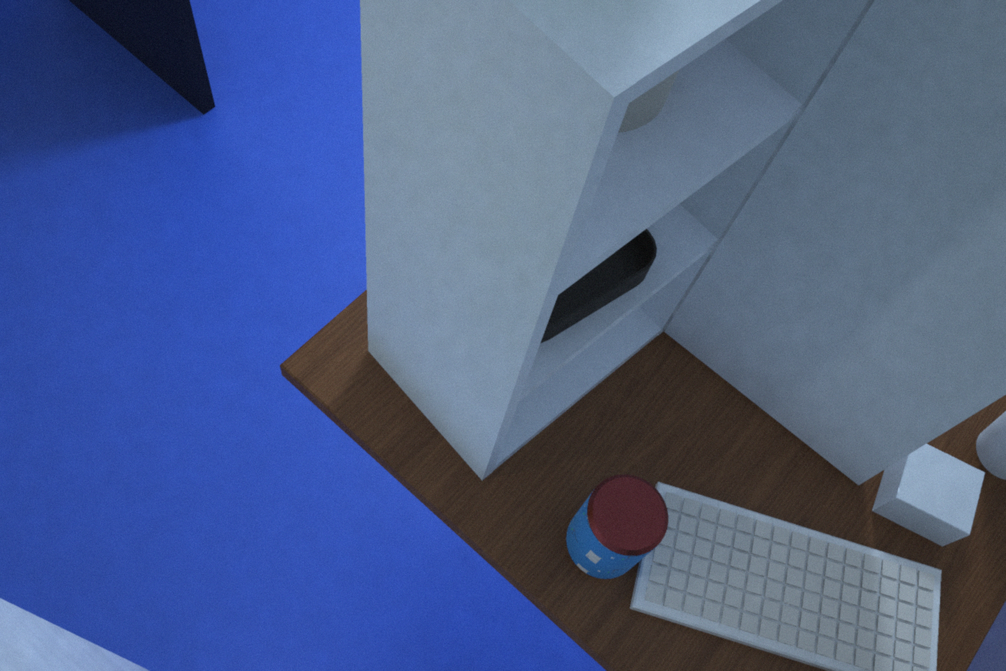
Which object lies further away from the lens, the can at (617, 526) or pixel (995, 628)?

pixel (995, 628)

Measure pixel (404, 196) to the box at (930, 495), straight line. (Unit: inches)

24.6 in

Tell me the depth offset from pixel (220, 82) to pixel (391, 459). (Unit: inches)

-52.6 in

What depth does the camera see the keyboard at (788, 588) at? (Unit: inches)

35.0 in

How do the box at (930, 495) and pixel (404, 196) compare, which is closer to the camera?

pixel (404, 196)

